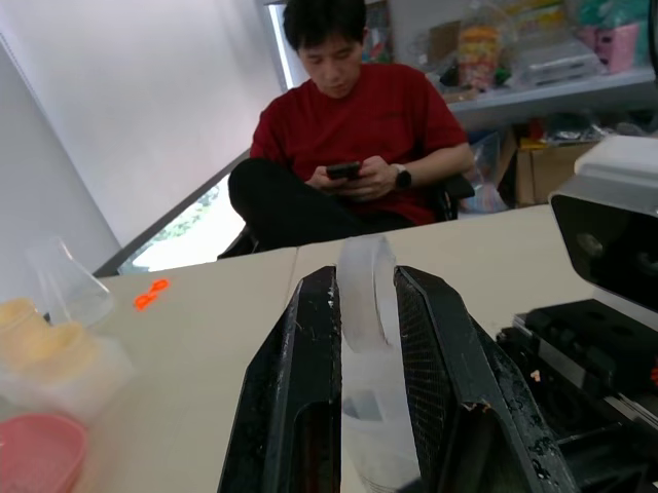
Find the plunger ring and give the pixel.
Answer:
(368, 299)

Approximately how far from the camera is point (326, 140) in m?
0.953

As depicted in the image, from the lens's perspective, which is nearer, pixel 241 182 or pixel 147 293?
pixel 147 293

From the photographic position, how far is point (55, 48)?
82.0 centimetres

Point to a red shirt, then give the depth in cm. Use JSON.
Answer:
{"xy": [358, 154], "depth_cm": 94.9}

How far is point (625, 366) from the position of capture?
0.108 metres

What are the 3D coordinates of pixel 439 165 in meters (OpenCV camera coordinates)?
(0.254, -0.192, 0.928)

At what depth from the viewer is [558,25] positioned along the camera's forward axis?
1342 mm

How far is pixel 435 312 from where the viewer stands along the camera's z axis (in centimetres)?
7.4

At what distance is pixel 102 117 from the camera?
910 mm

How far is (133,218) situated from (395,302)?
3.226 feet

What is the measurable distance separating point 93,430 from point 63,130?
68.3cm

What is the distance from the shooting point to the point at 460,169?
3.106ft

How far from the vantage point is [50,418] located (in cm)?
36.9

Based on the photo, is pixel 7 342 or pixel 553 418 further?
pixel 7 342

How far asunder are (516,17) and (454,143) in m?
0.744

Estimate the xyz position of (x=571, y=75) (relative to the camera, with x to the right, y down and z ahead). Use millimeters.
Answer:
(763, -549, 1259)

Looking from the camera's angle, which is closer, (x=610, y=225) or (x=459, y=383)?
(x=459, y=383)

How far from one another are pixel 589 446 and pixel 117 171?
1.027m
